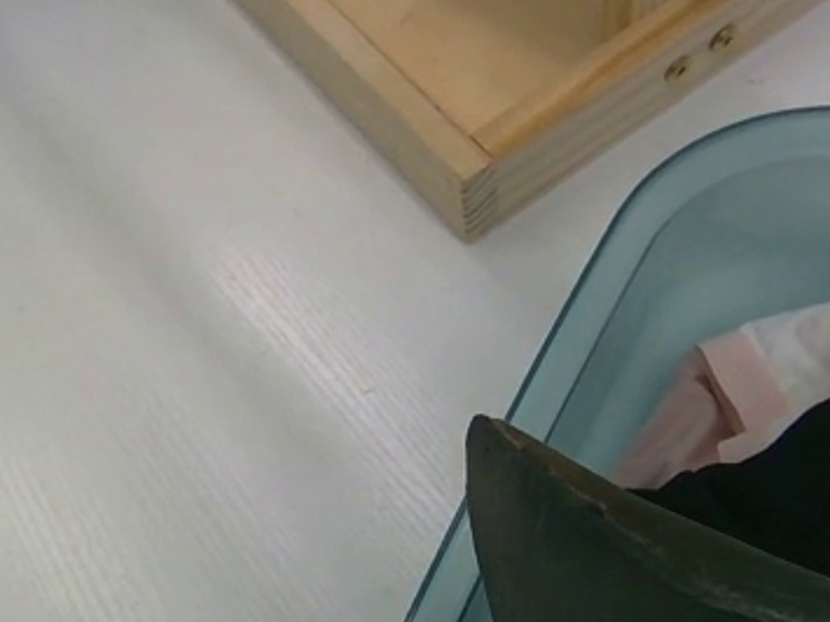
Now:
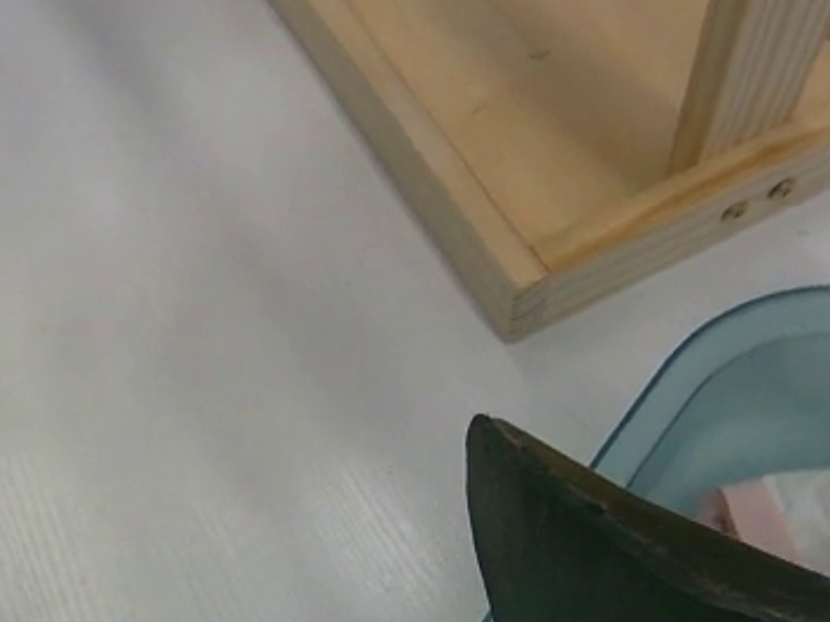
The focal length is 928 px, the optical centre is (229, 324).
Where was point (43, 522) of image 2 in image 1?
[27, 498]
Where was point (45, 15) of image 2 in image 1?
out of view
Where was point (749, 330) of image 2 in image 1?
[697, 173]
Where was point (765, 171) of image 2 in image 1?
[700, 20]
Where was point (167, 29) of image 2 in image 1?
out of view
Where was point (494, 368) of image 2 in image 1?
[458, 270]
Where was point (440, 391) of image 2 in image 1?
[407, 302]
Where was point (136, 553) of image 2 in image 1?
[123, 513]
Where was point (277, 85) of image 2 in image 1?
[204, 29]
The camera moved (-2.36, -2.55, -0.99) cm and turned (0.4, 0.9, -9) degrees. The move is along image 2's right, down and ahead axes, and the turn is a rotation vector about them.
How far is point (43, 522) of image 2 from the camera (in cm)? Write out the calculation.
In image 1: (27, 498)
Lens distortion: small
Corrected for the turn = (27, 498) rotated by (-0.4, -0.9, 9) degrees = (-14, 470)
Parallax in x = -14 - 43 = -57 px
Pixels from centre = -14 - 229 = -243 px
Depth = (focal length · move right - pixels from centre · move ahead) / parallax = (928 · (-2.36) - (-243) · (-0.99)) / (-57) = (-2190.08 - 240.57) / (-57) = -2430.65 / (-57) = 42.6 cm
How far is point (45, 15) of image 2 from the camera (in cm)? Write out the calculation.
In image 1: out of view, so can't triangulate
Depth by eye ≈ 58.0 cm
